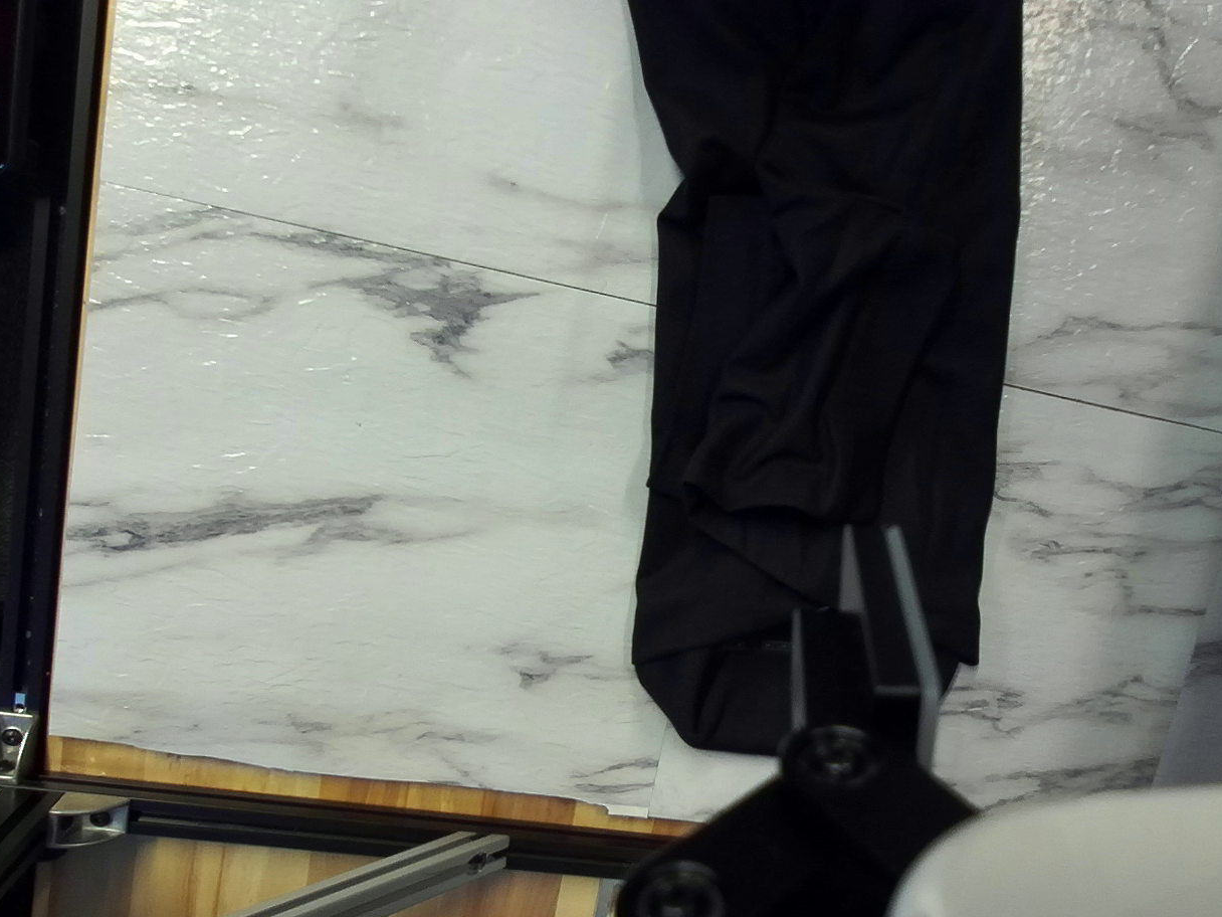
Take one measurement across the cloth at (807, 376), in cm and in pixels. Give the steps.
True span ≈ 18.5 cm
Endpoints: (654, 376), (1002, 376)
Span in the image = 1002 − 654 = 348 px
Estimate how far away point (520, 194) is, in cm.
50.9
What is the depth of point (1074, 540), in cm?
60.7
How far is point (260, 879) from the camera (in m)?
0.57
